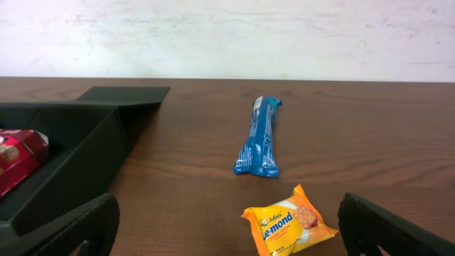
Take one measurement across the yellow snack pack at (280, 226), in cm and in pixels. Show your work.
Real size ≈ 7.4 cm
Edge pixels: (254, 239), (316, 210)
Apparent size = sqrt((316 - 254)^2 + (239 - 210)^2) = 68 px
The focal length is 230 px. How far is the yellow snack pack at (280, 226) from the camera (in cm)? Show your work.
Depth = focal length * real size / apparent size = 230 * 7.4 / 68 = 25.0 cm
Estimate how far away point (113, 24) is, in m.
0.57
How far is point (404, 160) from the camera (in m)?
0.34
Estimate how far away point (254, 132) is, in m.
0.34
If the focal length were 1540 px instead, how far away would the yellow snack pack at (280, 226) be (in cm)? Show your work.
Depth = focal length * real size / apparent size = 1540 * 7.4 / 68 = 167.6 cm
